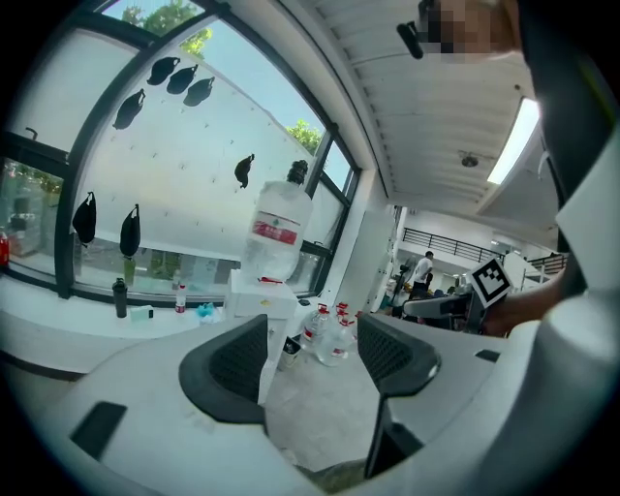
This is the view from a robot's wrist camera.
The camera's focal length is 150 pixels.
- What's the camera's distance to the spot at pixel column 323, row 279? Tell me briefly.
- Approximately 7.1 feet.
- I need the actual distance from the spot at pixel column 367, row 170 to the spot at pixel column 378, row 190, not the on-screen one. Tell me briefly.
- Close to 1.4 feet.
- please estimate depth for the spot at pixel column 367, row 170
Tell me briefly.
- Roughly 7.1 feet.
- The spot at pixel column 343, row 231 — depth? Tell me briefly.
- Looks like 7.1 feet.
- Could you estimate how much farther the spot at pixel column 334, row 261 is from the camera than the spot at pixel column 289, row 142? Tell me briefly.
- by 3.2 feet
- what depth is the spot at pixel column 378, row 190 at
Tell me briefly.
- It's about 7.8 feet away.
